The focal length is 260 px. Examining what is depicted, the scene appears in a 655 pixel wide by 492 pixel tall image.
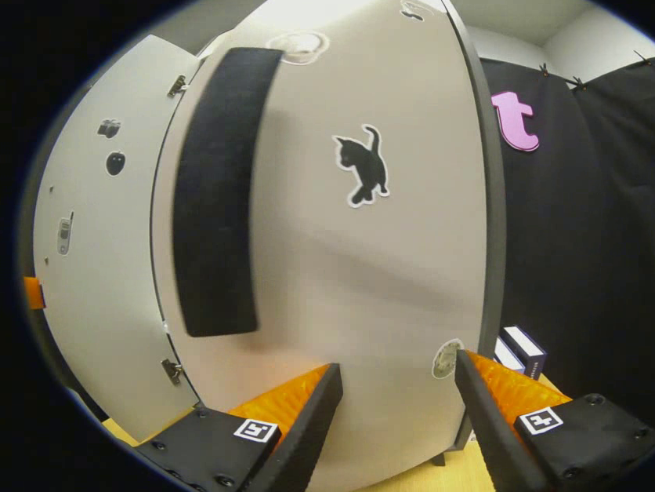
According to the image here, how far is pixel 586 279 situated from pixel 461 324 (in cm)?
80.1

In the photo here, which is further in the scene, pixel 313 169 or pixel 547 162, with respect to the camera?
pixel 547 162

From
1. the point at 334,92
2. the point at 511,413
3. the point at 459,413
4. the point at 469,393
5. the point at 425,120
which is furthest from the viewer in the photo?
the point at 459,413

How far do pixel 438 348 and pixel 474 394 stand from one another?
0.111 metres

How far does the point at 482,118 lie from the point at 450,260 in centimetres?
17.1

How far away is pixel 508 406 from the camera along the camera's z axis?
0.061m

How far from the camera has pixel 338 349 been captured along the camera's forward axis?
0.518ft

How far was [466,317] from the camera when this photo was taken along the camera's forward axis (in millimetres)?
198

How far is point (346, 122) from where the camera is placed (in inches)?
5.90

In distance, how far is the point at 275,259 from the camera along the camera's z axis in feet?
0.466

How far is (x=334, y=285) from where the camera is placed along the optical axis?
155 millimetres

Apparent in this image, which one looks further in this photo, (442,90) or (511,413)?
(442,90)

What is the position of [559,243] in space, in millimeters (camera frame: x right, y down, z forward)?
(724, -18, 542)

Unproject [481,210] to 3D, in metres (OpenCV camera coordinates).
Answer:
(0.138, -0.039, 0.195)

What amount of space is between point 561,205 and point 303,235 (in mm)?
859

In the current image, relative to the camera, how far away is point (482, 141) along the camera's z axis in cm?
19.1

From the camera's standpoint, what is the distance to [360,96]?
15.1 centimetres
